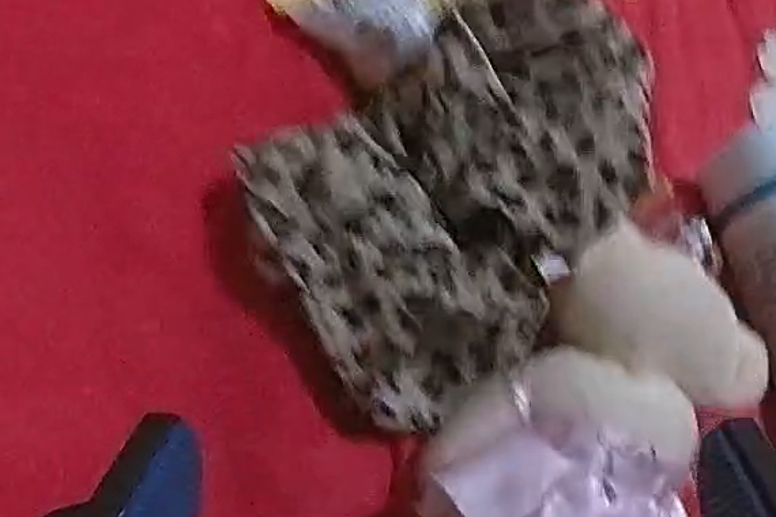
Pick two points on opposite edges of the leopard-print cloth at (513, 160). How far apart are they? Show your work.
Physical size ~ 9.8 cm
Endpoints: (302, 314), (650, 62)
Size in pixels = sqrt((650 - 302)**2 + (314 - 62)**2) = 430 px
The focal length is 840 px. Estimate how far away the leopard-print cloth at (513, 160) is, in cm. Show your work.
Distance = focal length * physical size / size in pixels = 840 * 9.8 / 430 = 19.1 cm
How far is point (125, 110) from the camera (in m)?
0.21
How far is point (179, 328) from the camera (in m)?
0.19
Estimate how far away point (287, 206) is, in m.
0.18
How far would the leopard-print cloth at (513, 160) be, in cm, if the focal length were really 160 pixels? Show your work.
Distance = focal length * physical size / size in pixels = 160 * 9.8 / 430 = 3.6 cm
